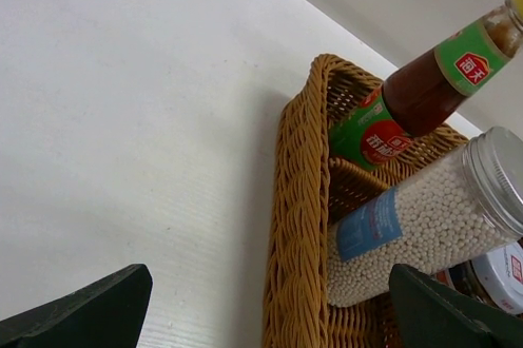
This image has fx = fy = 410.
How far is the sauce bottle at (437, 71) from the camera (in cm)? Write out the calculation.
Real size: about 4.2 cm
Opposite edges: (424, 54), (462, 101)
Apparent size = sqrt((462 - 424)^2 + (101 - 54)^2) = 60 px
Depth = focal length * real size / apparent size = 410 * 4.2 / 60 = 28.7 cm
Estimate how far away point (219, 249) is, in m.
0.275
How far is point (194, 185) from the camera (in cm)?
28.5
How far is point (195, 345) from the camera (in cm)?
23.7
